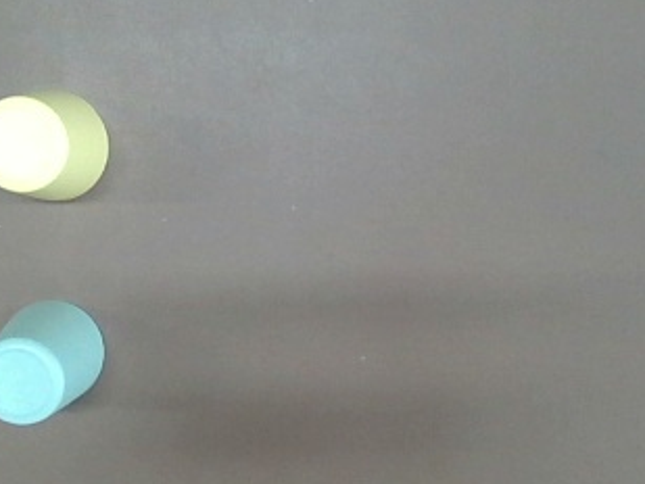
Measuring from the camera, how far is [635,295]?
58.7 centimetres

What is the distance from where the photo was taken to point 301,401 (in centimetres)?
57.8

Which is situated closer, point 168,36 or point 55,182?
point 55,182

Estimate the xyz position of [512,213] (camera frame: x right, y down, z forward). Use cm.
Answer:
(12.9, -1.8, 57.5)

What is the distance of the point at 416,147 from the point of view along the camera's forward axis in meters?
0.56

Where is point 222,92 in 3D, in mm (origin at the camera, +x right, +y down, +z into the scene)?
(-69, -101, 553)

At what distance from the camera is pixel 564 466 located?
596 mm

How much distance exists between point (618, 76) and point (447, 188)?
0.443ft

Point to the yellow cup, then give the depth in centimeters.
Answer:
(42,149), 47.1 centimeters

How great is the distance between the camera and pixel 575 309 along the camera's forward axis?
23.03 inches

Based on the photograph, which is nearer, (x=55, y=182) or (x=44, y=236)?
(x=55, y=182)

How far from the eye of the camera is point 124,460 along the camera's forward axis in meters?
0.57

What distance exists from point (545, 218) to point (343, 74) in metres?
0.17

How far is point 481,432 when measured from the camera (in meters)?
0.59

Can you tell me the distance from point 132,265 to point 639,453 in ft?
1.28

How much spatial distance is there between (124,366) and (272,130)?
0.647 feet

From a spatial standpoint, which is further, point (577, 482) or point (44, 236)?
point (577, 482)

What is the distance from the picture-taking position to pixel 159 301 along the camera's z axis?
0.56 m
